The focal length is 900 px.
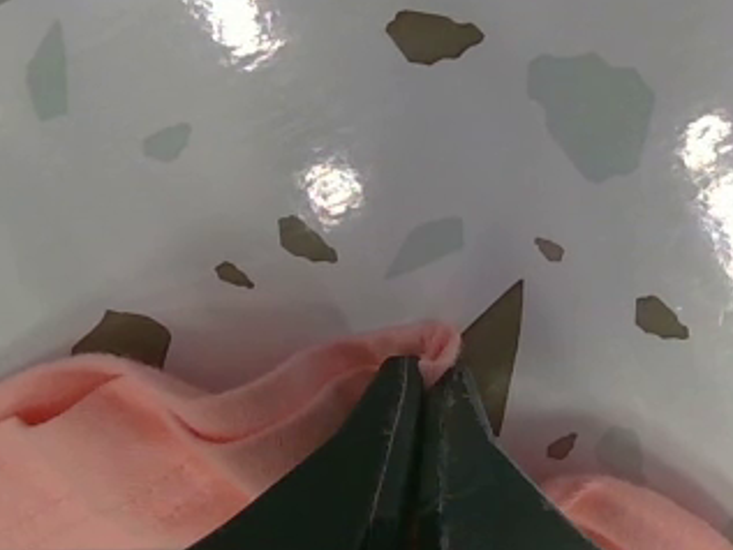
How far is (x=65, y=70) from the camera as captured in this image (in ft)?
0.463

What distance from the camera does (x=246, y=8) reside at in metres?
0.132

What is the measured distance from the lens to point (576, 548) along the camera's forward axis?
7.7cm

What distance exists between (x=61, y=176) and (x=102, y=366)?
34mm

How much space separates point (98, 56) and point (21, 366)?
59 mm

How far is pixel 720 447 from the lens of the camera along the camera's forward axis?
0.492 ft

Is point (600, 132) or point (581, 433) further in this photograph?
point (581, 433)

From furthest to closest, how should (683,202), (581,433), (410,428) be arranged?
1. (581,433)
2. (683,202)
3. (410,428)

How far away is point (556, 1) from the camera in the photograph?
12.4 centimetres

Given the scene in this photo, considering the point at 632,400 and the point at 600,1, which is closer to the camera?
the point at 600,1

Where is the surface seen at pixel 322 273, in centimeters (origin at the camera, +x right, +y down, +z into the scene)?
(-0.7, 0.0, 14.8)

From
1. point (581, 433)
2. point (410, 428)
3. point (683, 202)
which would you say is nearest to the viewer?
point (410, 428)

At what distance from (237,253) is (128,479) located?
0.049 meters

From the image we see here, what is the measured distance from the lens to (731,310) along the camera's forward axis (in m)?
0.139

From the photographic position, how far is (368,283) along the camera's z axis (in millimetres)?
148

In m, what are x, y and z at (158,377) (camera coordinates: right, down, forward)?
(-0.035, 0.017, 0.161)

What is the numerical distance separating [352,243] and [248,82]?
1.17 inches

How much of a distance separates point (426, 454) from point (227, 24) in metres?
0.070

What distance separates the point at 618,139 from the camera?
0.429ft

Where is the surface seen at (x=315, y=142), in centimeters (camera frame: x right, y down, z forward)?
(-0.8, -2.0, 13.9)

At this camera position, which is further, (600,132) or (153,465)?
(153,465)

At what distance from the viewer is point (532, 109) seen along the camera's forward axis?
0.131 metres

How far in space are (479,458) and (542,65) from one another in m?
0.059
